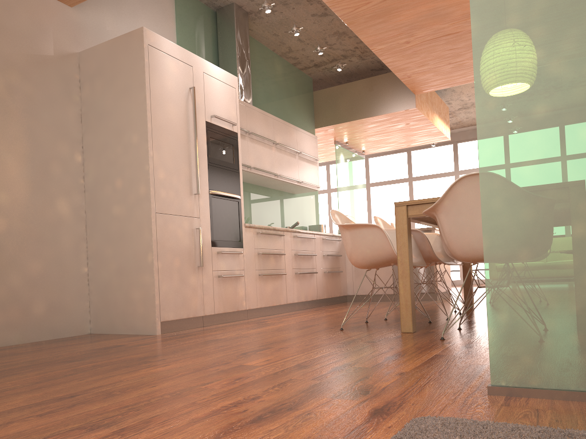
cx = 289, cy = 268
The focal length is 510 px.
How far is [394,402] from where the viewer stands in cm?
148

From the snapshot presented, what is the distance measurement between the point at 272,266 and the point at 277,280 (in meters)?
0.17

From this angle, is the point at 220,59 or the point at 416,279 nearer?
the point at 220,59

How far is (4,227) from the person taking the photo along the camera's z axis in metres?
3.48

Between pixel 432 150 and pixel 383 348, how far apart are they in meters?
9.59

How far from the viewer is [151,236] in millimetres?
3705

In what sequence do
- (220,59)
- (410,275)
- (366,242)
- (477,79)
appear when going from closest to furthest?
(477,79) → (410,275) → (366,242) → (220,59)

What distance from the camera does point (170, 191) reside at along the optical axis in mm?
3889

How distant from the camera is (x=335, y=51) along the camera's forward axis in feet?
22.5

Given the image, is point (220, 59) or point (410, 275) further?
point (220, 59)

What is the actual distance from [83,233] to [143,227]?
639 millimetres

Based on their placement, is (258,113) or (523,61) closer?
(523,61)

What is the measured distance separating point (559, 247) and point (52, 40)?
3.94m

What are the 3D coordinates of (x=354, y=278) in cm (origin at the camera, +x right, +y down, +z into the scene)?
(86, 13, 667)

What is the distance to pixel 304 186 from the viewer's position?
6517mm

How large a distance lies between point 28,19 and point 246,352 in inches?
120

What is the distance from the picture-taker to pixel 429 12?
4.74 m

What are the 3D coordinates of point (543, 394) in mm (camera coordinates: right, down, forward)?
(723, 357, 1435)

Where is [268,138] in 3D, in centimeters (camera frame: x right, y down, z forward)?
(-24, -150, 580)

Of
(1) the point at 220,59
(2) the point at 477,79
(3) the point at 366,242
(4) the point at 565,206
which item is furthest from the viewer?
(1) the point at 220,59

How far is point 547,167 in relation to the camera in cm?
143

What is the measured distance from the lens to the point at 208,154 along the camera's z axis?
170 inches

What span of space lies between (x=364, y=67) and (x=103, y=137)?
15.5ft
